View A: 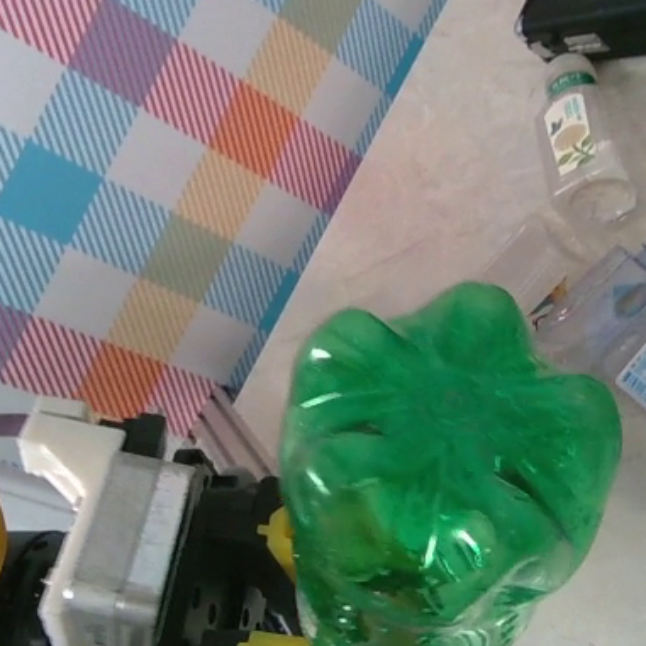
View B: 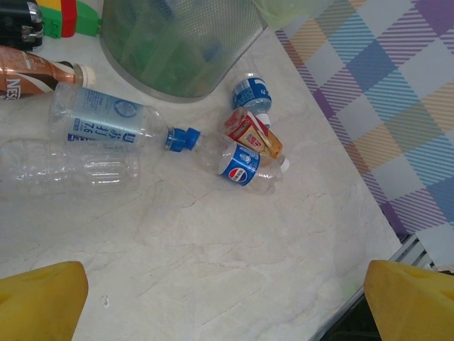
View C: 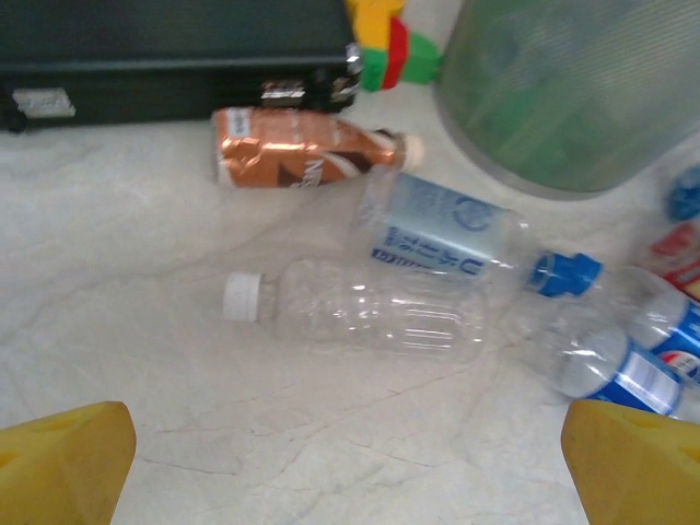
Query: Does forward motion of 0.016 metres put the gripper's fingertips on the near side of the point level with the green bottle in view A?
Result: yes
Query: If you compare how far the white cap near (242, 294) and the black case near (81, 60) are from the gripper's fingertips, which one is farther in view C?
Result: black case
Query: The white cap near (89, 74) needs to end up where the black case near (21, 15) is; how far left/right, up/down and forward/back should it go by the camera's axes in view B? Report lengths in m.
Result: 0.05 left, then 0.05 up, then 0.05 back
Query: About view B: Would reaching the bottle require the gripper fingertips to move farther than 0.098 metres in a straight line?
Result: yes
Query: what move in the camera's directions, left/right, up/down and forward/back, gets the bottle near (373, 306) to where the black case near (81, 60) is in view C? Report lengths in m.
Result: 0.19 left, then 0.16 up, then 0.03 forward
